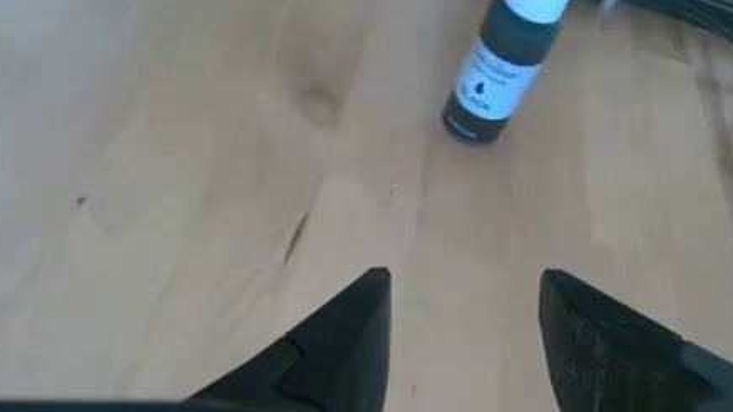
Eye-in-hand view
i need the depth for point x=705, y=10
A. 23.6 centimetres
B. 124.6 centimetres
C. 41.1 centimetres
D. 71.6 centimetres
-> C. 41.1 centimetres
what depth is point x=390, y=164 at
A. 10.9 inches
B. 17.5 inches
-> A. 10.9 inches
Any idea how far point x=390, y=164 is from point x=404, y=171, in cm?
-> 0.8 centimetres
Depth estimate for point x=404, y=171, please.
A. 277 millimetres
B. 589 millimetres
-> A. 277 millimetres
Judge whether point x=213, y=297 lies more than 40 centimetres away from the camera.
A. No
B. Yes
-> A. No
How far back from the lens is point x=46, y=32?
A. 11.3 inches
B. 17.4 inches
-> A. 11.3 inches
